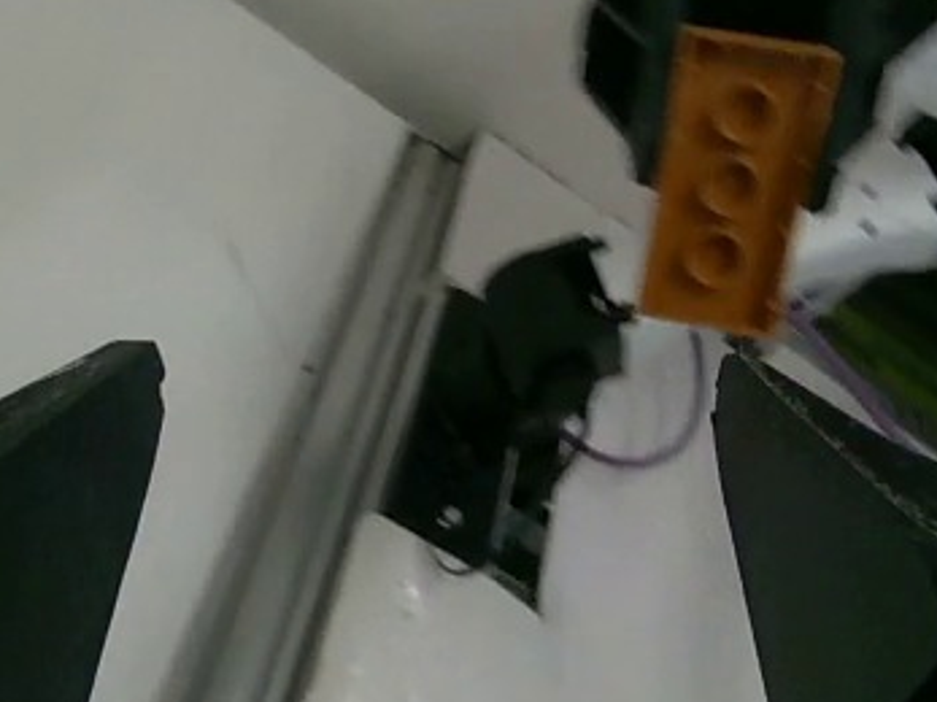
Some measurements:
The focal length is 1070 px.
Operator: Measure longest side of the brown lego. [centimeters] Answer in a sentence.
Robot: I'd put the brown lego at 6 centimeters.
Operator: need width of the brown lego
[centimeters] Tell me briefly.
Robot: Around 3 centimeters across.
